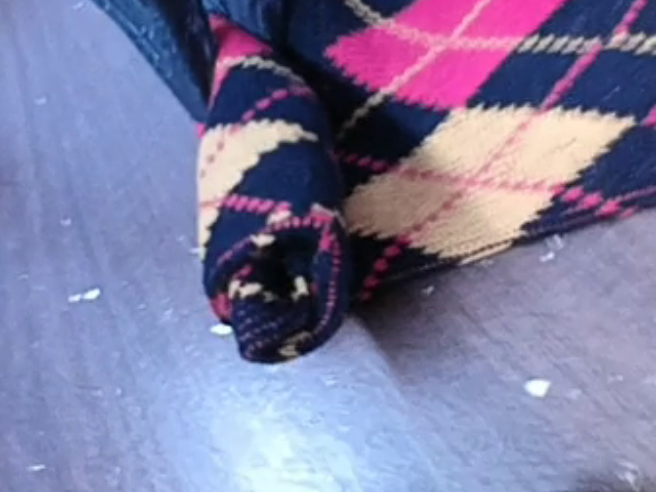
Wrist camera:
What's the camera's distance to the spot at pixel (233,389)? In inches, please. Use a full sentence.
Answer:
From where the picture was taken, the spot at pixel (233,389) is about 5.7 inches away.
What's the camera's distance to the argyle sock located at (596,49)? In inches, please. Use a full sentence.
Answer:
From where the picture was taken, the argyle sock located at (596,49) is about 4.7 inches away.
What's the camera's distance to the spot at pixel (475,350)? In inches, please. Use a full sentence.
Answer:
From where the picture was taken, the spot at pixel (475,350) is about 4.7 inches away.
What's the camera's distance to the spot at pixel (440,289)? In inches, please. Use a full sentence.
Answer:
From where the picture was taken, the spot at pixel (440,289) is about 5.0 inches away.
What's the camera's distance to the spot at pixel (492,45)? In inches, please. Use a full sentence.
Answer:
From where the picture was taken, the spot at pixel (492,45) is about 5.2 inches away.
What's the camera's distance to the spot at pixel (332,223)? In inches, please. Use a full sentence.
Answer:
From where the picture was taken, the spot at pixel (332,223) is about 4.1 inches away.
